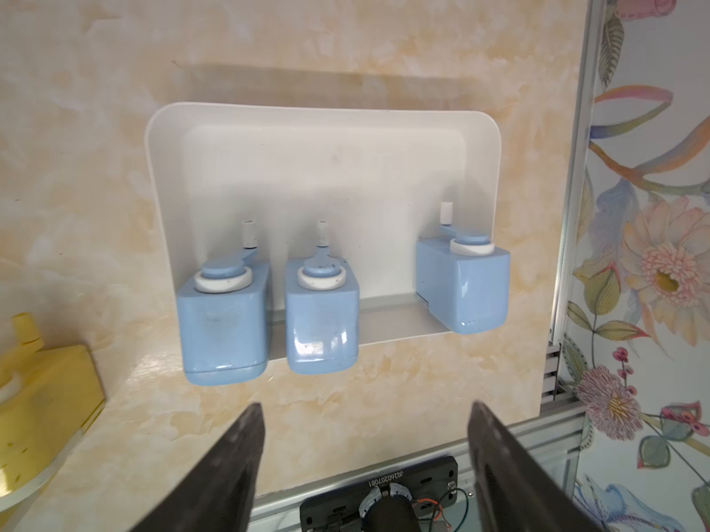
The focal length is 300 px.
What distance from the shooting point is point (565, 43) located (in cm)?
28.3

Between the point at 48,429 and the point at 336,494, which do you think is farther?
the point at 336,494

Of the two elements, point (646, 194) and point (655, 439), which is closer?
point (646, 194)

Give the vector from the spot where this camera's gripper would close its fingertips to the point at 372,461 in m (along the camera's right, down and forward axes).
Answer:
(0.018, 0.169, 0.265)

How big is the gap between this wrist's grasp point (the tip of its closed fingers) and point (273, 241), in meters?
0.20

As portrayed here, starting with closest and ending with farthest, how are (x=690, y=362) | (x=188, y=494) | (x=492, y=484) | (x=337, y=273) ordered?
(x=188, y=494)
(x=492, y=484)
(x=337, y=273)
(x=690, y=362)

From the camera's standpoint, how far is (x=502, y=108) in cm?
28.5

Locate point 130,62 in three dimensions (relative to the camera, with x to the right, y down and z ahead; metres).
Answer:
(-0.160, -0.136, 0.215)

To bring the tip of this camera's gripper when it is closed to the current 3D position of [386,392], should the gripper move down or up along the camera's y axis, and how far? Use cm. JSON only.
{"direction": "down", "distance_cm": 8.5}

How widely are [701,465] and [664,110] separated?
1.155 ft

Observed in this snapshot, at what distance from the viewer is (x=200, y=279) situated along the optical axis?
195 mm

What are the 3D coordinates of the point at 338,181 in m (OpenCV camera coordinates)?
(-0.014, -0.071, 0.265)

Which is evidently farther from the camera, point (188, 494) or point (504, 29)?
point (504, 29)

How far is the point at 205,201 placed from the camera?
246mm

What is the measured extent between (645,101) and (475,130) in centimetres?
22.0

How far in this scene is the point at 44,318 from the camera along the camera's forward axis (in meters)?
0.25

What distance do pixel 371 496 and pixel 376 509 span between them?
0.01 m

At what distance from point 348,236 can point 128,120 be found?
0.19 m

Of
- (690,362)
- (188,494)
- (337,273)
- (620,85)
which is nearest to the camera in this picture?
(188,494)

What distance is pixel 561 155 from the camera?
314 millimetres

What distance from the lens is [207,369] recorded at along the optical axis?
0.20 metres

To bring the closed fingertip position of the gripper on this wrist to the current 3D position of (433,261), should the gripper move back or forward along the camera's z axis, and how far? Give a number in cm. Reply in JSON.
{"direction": "forward", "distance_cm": 16.3}

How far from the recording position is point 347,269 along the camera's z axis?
24.7 centimetres

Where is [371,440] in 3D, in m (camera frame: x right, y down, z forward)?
(0.020, 0.188, 0.352)

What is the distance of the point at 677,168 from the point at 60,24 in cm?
53.9

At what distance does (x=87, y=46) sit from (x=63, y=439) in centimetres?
26.2

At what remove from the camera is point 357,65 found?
0.25 m
